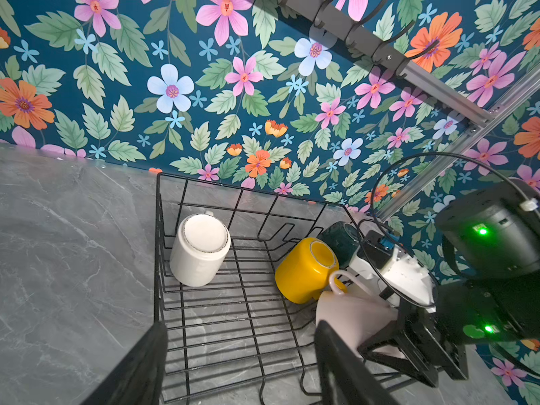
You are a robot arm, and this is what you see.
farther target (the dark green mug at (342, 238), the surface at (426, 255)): The surface at (426, 255).
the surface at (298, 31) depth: 43.8 centimetres.
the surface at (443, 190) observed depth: 83.5 centimetres.
